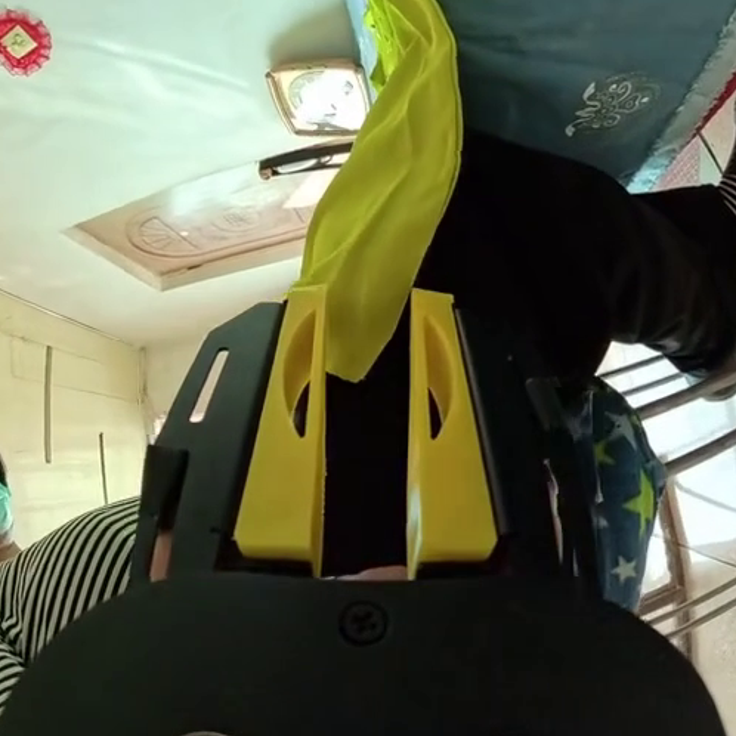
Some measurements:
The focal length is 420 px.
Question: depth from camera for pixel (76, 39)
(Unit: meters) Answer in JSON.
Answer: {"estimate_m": 1.005}

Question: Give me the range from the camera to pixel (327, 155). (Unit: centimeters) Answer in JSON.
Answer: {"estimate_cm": 204.7}

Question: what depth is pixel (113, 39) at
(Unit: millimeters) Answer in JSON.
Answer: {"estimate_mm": 1068}

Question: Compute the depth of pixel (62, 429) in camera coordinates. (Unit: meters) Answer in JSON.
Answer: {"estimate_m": 3.311}

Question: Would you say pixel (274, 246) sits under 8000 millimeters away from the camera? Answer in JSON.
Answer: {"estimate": true}

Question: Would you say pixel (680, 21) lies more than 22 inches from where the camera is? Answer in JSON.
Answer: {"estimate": false}

